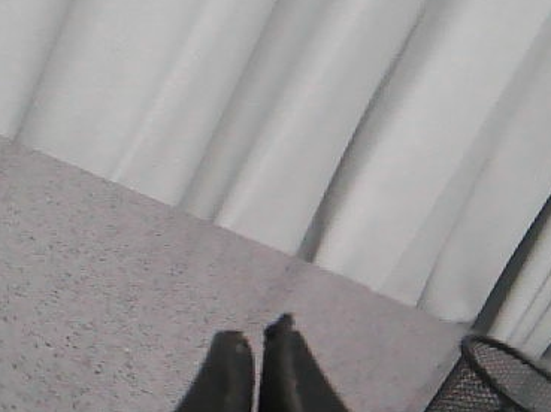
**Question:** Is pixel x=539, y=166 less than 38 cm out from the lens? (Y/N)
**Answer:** N

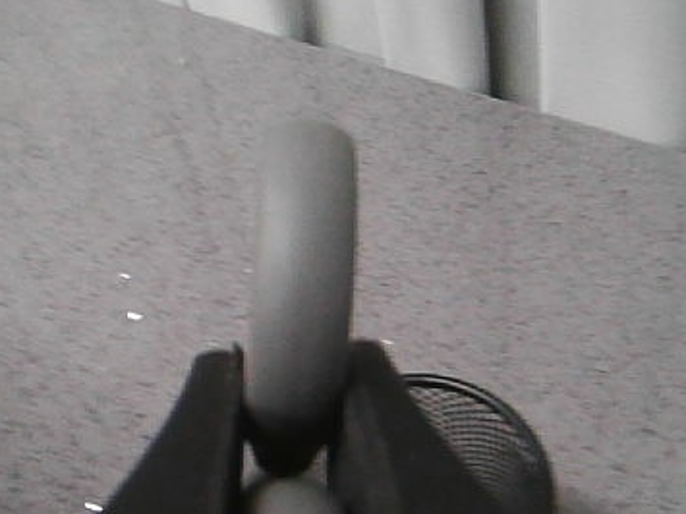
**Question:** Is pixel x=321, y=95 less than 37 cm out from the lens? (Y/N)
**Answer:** N

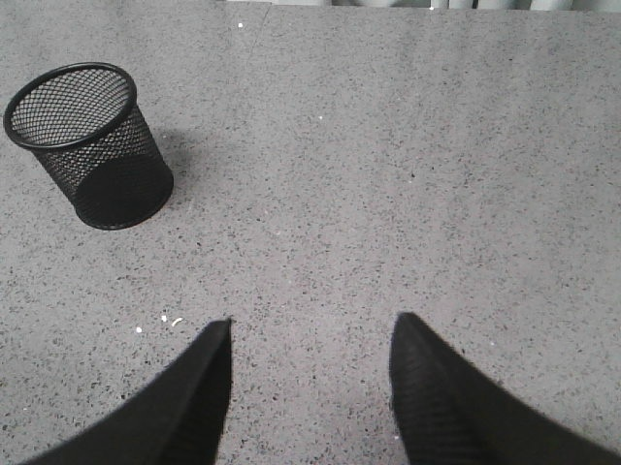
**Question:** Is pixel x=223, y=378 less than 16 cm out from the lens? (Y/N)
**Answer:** Y

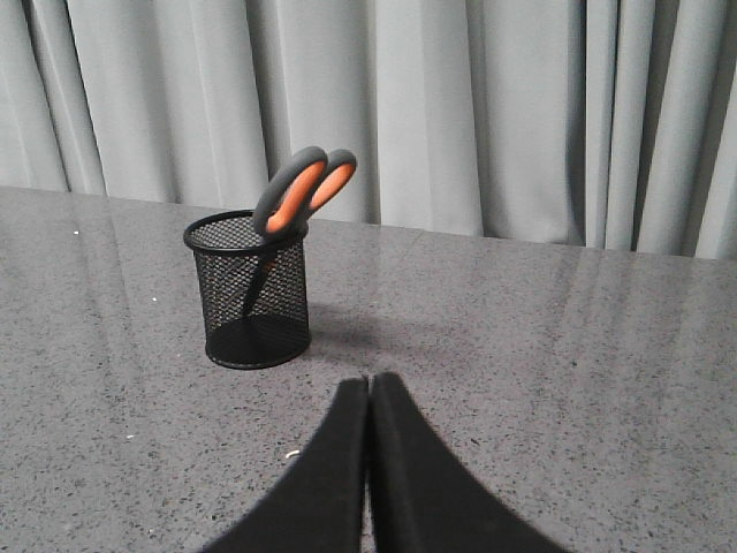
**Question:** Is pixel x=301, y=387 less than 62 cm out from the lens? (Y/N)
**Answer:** Y

